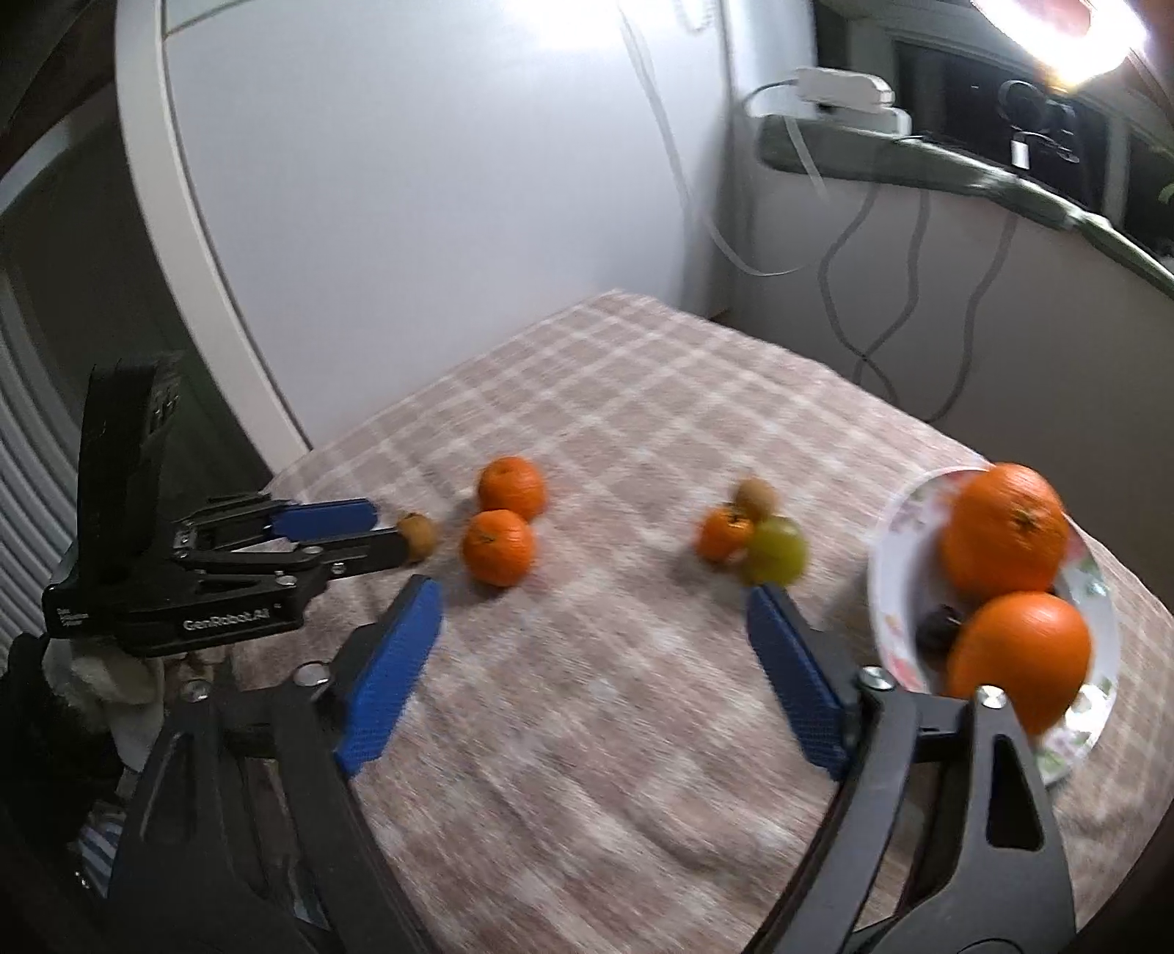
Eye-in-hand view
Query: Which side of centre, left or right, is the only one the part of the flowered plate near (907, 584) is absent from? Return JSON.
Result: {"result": "left"}
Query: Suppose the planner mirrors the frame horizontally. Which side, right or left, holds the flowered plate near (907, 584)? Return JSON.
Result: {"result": "left"}
